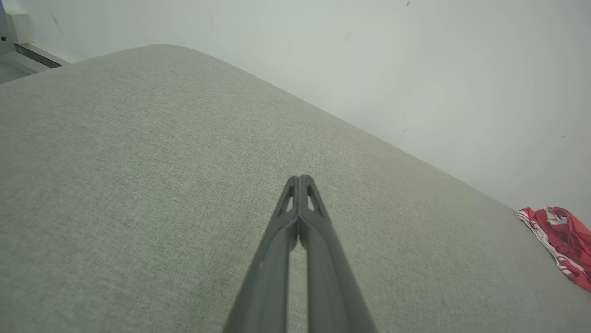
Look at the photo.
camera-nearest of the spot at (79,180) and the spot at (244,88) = spot at (79,180)
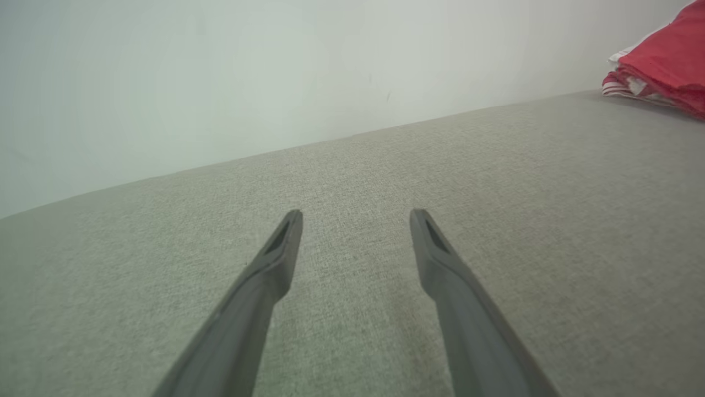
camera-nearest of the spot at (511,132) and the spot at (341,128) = spot at (511,132)
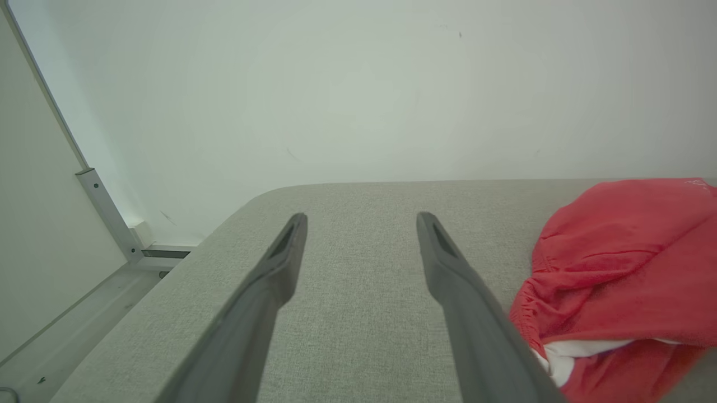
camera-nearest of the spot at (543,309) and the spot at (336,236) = spot at (543,309)
